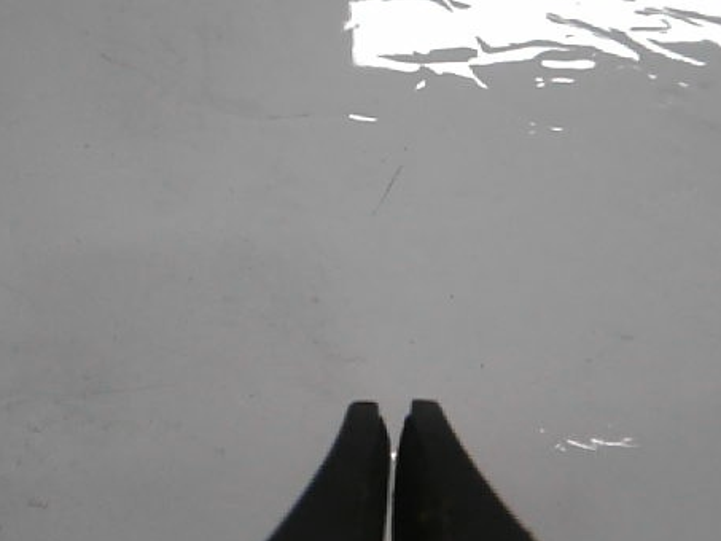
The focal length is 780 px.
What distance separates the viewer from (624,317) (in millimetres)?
217

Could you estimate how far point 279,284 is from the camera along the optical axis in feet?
0.72

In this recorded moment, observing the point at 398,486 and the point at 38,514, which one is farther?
the point at 38,514

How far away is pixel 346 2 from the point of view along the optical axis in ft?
0.76

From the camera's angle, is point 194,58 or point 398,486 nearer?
point 398,486

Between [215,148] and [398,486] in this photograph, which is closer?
[398,486]

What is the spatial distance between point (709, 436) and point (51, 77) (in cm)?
20.9

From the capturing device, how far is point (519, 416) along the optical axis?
0.21 m

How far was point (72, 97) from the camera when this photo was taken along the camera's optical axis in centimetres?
22.6

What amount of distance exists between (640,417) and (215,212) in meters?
0.13

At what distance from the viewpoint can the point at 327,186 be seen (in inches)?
8.78

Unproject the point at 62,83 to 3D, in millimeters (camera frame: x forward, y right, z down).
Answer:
(227, -85, -53)

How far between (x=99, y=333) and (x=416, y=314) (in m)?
0.09

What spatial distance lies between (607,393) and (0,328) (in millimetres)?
166

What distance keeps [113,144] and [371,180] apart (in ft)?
0.24

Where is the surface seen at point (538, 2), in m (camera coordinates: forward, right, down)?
(0.230, 0.053, -0.080)

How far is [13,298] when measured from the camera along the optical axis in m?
0.22

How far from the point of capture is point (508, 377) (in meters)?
0.21

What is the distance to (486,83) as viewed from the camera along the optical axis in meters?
0.23

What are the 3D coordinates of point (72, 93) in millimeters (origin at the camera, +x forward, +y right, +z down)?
(227, -82, -51)

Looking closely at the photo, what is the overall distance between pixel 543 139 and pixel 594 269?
0.132ft
